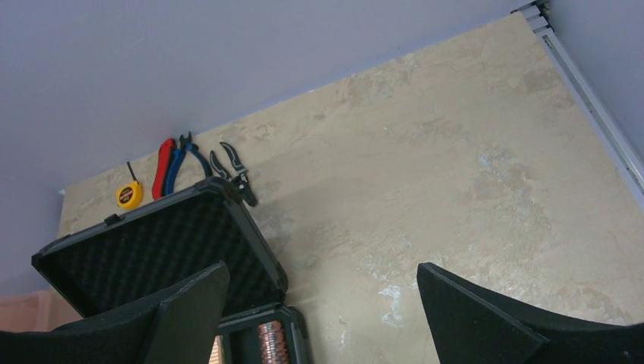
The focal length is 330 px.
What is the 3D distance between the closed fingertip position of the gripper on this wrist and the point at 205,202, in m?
0.334

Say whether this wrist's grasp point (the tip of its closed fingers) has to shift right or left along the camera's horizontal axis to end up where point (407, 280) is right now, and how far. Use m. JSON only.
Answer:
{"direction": "right", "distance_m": 0.122}

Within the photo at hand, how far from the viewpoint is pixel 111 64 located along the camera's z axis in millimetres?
556

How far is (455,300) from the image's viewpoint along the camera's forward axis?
0.339 ft

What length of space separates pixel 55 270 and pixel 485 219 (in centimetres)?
65.4

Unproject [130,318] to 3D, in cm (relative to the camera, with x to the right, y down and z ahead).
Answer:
(-4.6, 3.1, 7.6)

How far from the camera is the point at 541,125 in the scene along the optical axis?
1.662ft

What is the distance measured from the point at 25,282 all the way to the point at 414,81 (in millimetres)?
945

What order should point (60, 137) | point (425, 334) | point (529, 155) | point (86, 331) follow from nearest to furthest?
point (86, 331)
point (425, 334)
point (529, 155)
point (60, 137)

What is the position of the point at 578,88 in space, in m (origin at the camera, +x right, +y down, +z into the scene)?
(0.395, -0.154, 0.514)

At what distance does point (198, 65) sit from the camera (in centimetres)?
58.8

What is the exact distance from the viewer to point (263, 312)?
19.63 inches

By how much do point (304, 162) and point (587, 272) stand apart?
1.515 feet

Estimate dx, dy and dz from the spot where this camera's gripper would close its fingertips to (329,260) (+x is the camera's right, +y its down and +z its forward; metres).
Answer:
(0.005, 0.088, 0.401)

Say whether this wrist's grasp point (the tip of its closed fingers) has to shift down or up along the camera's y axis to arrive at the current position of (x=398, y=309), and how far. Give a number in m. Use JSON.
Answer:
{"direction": "down", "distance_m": 0.147}

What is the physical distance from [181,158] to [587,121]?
75.7 centimetres

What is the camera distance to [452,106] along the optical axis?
0.567 meters

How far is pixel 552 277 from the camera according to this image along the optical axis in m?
0.436

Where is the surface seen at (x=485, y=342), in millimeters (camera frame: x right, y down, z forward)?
(41, 41, 85)

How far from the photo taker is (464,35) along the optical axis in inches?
23.85

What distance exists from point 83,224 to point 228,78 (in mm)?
513

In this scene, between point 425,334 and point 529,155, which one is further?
point 529,155

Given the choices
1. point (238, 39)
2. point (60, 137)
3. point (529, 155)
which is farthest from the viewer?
point (60, 137)

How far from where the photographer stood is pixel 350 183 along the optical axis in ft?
1.906

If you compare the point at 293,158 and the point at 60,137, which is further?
the point at 60,137

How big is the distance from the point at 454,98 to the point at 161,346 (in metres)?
0.585
